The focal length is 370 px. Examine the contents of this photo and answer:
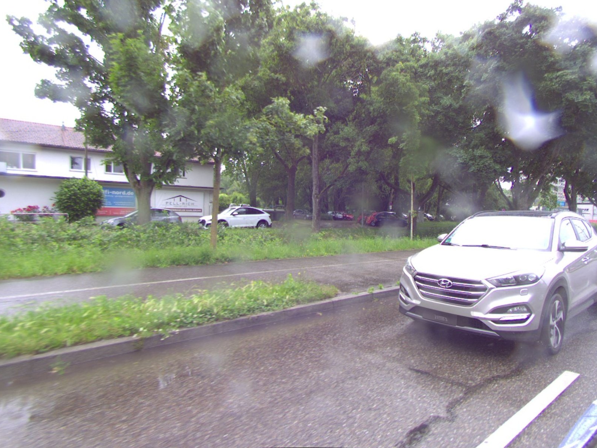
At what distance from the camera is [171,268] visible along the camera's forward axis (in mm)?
8616

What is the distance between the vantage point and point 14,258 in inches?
339

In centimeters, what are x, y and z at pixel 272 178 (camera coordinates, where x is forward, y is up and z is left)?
(5814, 684, 411)

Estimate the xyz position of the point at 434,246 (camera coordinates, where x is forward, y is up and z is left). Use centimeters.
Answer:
(567, -34, -211)

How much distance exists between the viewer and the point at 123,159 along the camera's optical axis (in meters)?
15.8

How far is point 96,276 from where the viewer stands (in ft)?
24.5

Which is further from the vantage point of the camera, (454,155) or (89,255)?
(454,155)

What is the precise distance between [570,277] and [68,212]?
88.0 ft

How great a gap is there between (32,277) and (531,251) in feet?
27.7

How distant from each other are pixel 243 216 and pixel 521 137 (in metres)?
17.2

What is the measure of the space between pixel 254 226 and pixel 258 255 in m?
9.38

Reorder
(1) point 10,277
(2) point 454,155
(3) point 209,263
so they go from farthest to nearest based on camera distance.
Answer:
1. (2) point 454,155
2. (3) point 209,263
3. (1) point 10,277

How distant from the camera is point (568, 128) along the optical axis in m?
18.2

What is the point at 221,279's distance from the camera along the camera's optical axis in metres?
7.50

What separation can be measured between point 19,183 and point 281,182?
1397 inches

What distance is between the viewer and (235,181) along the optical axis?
5318cm

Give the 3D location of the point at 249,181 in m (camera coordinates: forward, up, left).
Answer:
(53.80, 5.91, 7.06)

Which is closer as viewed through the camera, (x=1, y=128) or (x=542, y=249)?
(x=542, y=249)

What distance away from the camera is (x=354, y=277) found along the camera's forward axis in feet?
26.4

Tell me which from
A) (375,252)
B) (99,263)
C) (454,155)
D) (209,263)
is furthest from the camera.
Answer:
(454,155)

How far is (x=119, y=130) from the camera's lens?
16050 mm

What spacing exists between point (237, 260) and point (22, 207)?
21.4 metres
